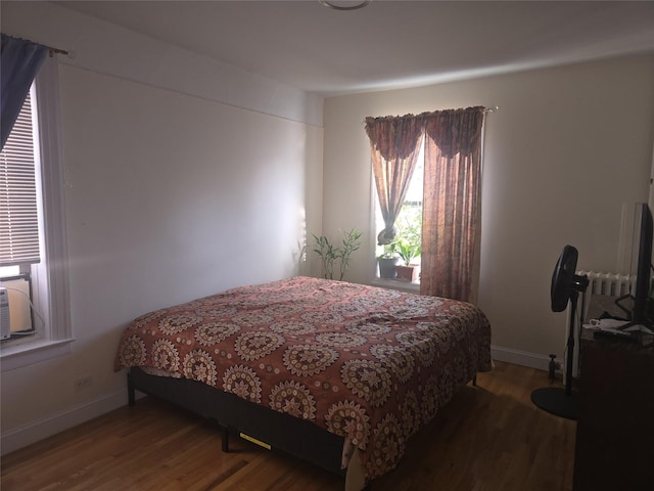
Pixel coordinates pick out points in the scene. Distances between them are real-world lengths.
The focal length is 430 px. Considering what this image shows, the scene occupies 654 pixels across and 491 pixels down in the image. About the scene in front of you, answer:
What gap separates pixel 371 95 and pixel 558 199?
211 centimetres

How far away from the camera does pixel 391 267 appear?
15.2 feet

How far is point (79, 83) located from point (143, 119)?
1.55 feet

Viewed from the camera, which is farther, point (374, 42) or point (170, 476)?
point (374, 42)

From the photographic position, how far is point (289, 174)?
4.56 meters

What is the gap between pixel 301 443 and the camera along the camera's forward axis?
2.24 m

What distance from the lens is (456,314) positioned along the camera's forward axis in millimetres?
3084

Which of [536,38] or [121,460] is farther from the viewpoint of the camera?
[536,38]

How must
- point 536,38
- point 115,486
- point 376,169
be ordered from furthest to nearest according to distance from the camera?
point 376,169 → point 536,38 → point 115,486

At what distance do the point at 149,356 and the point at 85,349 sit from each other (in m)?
0.44

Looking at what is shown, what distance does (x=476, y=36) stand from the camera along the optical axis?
2938 millimetres

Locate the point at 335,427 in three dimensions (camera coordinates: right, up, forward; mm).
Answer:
(41, -862, 2064)

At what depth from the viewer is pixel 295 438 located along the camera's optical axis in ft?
7.41

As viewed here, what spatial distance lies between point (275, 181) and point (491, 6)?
2501mm

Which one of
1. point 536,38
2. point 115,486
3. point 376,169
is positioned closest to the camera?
point 115,486

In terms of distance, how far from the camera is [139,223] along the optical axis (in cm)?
315

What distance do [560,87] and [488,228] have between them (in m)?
1.30

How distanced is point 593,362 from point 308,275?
3389 mm

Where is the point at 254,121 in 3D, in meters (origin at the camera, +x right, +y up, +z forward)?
(-0.67, 1.16, 4.07)

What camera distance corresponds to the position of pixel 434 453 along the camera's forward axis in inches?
101

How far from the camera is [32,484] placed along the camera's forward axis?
226 centimetres

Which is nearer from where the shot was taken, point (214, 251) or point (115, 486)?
point (115, 486)

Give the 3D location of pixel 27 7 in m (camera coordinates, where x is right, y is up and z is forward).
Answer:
(-1.69, 1.34, 2.45)
